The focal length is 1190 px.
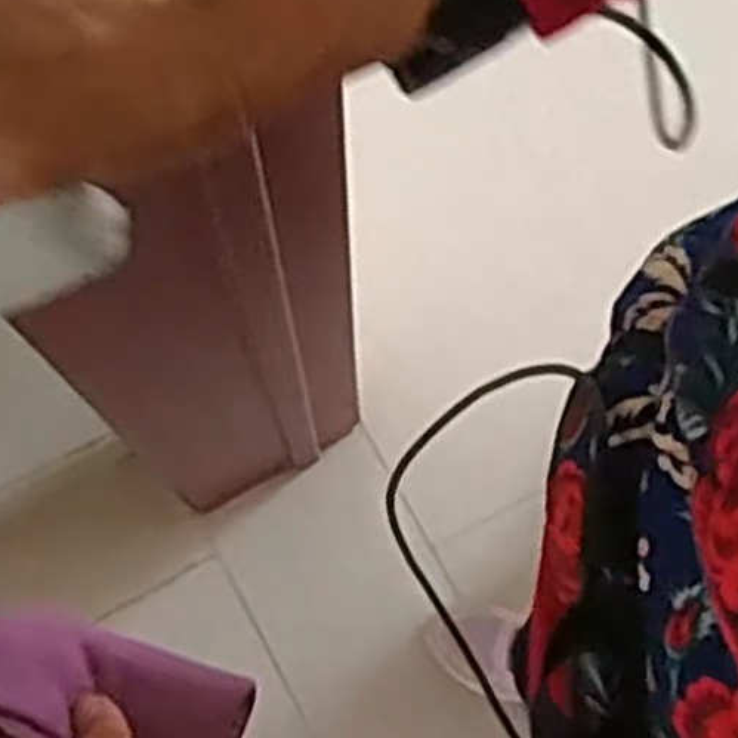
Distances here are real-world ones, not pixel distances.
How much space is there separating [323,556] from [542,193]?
50.0 cm

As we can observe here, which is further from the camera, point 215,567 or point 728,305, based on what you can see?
point 215,567

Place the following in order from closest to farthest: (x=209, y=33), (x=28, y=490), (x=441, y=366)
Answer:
(x=209, y=33) < (x=28, y=490) < (x=441, y=366)

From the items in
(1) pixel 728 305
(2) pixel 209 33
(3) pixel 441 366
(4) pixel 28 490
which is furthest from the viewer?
(3) pixel 441 366

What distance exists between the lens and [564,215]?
1434 mm

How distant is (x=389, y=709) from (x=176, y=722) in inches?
36.35

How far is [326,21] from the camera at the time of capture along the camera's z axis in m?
0.375

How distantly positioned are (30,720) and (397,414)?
3.159 feet

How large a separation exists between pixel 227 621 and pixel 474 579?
0.288 meters

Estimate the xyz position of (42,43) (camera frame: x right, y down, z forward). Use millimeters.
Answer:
(-104, -104, 377)

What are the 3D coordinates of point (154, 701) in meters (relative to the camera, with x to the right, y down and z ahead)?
(-0.091, 0.142, 0.506)

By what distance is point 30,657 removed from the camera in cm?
49.2

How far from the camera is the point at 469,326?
1.438 metres

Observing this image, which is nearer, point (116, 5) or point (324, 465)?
point (116, 5)

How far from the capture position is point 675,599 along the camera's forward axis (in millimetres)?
372

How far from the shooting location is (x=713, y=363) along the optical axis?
0.314 meters

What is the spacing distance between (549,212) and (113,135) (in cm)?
109.3

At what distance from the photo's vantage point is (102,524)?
1.344 meters

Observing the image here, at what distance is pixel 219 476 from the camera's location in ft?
4.318

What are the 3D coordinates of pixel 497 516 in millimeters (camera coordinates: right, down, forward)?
(146, 169, 1362)

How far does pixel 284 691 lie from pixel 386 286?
479mm

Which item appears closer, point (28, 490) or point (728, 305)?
point (728, 305)

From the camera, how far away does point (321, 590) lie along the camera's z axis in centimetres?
139.2
